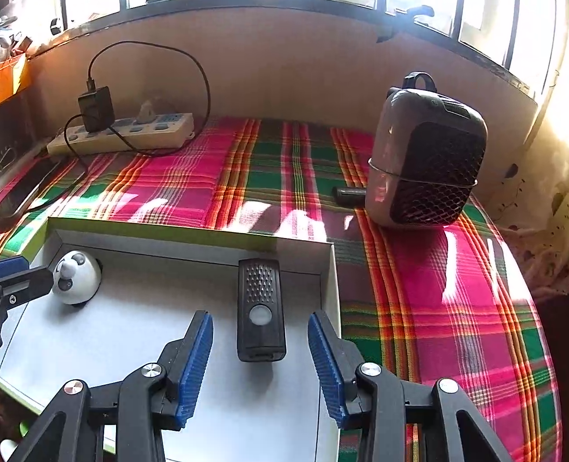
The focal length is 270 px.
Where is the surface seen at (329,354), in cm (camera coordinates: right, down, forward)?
(1.6, 4.2, 8.6)

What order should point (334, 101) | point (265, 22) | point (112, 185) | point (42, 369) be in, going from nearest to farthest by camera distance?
point (42, 369)
point (112, 185)
point (265, 22)
point (334, 101)

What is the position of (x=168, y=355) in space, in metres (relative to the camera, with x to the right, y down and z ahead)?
(-0.039, 0.042, 0.079)

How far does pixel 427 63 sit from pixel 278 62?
0.246 m

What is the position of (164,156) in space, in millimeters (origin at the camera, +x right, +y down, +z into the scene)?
(-151, -99, 315)

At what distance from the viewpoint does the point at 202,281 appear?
184 millimetres

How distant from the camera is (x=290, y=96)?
1.319 feet

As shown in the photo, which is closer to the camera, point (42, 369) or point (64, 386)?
point (64, 386)

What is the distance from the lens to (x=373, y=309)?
186 mm

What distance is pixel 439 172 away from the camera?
0.655ft

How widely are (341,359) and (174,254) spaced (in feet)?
0.498

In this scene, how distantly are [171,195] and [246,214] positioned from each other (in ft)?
0.281

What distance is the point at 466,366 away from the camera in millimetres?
154

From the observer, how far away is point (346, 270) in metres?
0.210

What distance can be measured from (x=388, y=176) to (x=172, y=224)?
190mm

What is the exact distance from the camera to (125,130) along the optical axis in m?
0.322

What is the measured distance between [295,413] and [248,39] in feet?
1.480

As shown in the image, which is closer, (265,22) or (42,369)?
(42,369)

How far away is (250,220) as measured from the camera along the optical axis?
0.237m

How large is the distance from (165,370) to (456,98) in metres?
0.538

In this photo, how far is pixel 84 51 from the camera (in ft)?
1.000

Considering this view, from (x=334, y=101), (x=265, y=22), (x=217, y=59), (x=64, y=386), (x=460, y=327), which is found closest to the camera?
(x=64, y=386)

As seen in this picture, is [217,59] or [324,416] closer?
[324,416]
